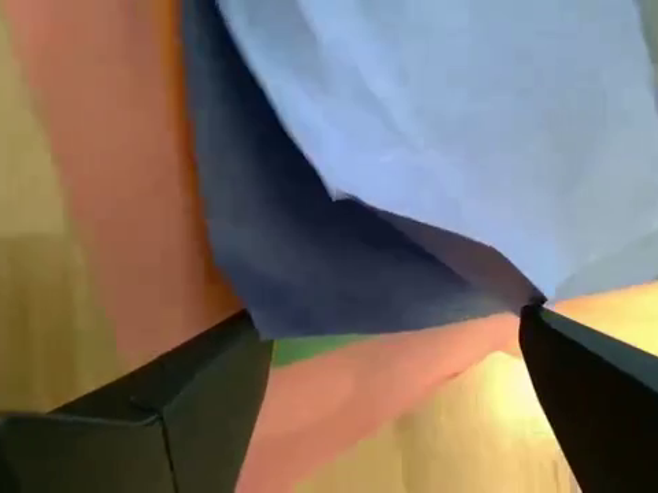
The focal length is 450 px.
Give me the depth of the surface at (50,70). A rough figure will do. Say it as you would aloud.
=> one hundred nine millimetres
Along the viewing direction, how far away is the surface at (124,192)? A rough figure will do. Say it as you would aloud.
=> one hundred thirteen millimetres
I want to know how far the surface at (58,208) is from the camera. A rough figure will do. Say it as you would aloud.
=> one hundred five millimetres
